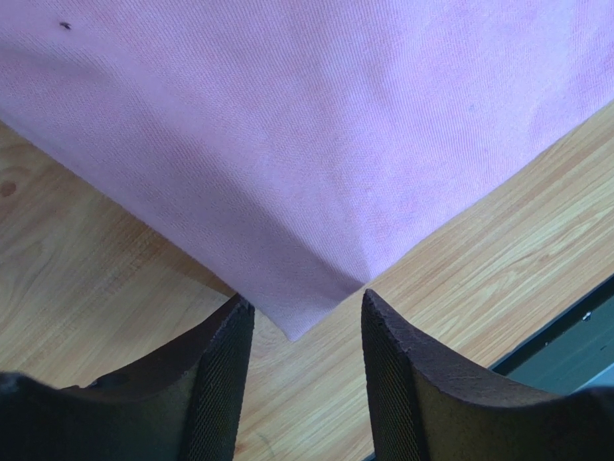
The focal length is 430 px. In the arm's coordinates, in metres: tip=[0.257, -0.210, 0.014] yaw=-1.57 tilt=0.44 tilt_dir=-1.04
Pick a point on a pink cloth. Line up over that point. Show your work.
Pink cloth: pixel (293, 127)
Spot straight below the gripper: (305, 298)
Offset right in the image ≈ -0.004 m
Offset up in the image ≈ 0.063 m
Image right, in the arm's axes = (cos(yaw), sin(yaw)) = (cos(-1.57), sin(-1.57)) = (0.001, -1.000)
Image up, in the arm's axes = (-sin(yaw), cos(yaw)) = (1.000, 0.001)
Move = offset right × image right + offset up × image up = -0.004 × (0.001, -1.000) + 0.063 × (1.000, 0.001) = (0.063, 0.004) m
Target = tip + move = (0.257, -0.210) + (0.063, 0.004) = (0.320, -0.206) m
Distance to move = √(0.063² + 0.004²) = 0.063 m
Lined up before the move (within 0.02 m)? 0.063 ≥ 0.02, so no
